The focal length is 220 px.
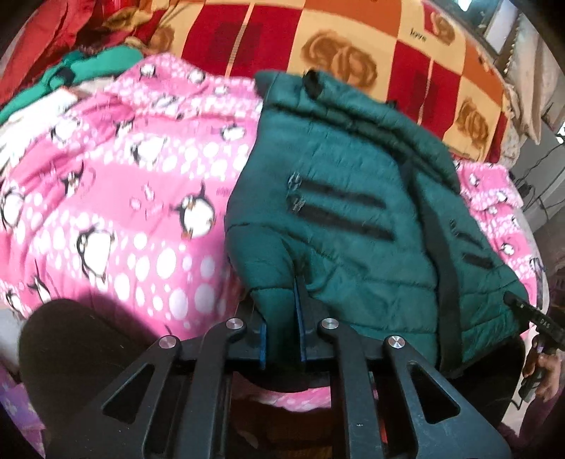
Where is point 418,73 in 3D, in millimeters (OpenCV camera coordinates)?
(387, -441, 393)

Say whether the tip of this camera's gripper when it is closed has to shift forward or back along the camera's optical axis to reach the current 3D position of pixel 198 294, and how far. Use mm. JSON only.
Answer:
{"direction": "forward", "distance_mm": 30}

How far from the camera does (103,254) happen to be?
152 millimetres

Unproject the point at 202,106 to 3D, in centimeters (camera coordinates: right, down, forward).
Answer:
(-12.0, -19.6, 28.4)

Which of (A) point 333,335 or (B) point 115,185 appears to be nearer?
(A) point 333,335

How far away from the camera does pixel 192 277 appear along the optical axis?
0.165m

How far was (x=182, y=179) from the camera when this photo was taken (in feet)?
0.685

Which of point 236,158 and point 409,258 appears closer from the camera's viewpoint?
point 409,258

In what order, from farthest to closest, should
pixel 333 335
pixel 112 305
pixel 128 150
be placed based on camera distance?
pixel 128 150
pixel 112 305
pixel 333 335

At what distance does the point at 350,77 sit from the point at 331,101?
25.0 cm

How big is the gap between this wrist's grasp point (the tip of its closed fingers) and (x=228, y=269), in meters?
0.059

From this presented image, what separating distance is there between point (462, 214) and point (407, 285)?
0.863 ft

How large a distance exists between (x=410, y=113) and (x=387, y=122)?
0.929 feet

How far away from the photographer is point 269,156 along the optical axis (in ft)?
0.703

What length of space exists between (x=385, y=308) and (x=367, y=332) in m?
0.027

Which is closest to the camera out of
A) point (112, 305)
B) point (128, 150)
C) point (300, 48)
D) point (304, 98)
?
point (112, 305)

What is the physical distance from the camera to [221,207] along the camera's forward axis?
196 millimetres

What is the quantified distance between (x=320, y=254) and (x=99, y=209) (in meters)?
0.223

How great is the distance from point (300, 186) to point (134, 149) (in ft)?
0.694

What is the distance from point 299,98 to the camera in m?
0.284

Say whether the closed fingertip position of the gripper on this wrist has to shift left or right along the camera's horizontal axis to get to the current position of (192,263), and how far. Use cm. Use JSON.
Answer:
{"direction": "left", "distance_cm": 7.2}

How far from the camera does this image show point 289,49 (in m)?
0.386

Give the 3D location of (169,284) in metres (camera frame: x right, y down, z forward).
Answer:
(-0.090, 0.043, 0.160)

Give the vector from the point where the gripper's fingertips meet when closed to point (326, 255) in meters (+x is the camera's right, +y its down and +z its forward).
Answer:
(0.037, -0.016, 0.038)

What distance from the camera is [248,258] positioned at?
12.0 centimetres

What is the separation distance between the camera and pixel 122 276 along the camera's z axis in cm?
15.2

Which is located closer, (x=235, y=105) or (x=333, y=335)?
(x=333, y=335)
